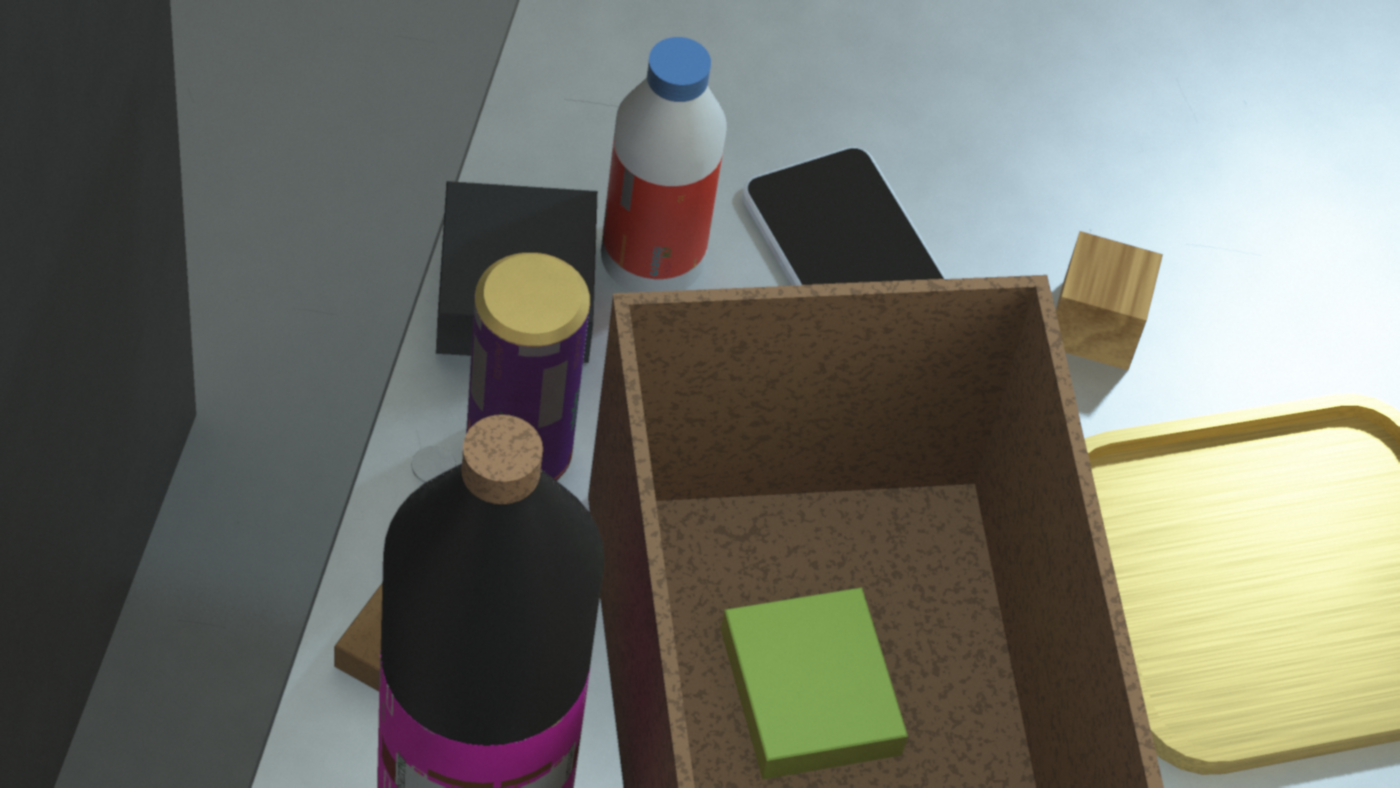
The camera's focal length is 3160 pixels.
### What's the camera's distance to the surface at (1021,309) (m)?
1.45

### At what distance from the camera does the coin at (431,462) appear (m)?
1.55

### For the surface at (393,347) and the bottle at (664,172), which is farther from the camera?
surface at (393,347)

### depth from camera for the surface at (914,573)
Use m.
1.54

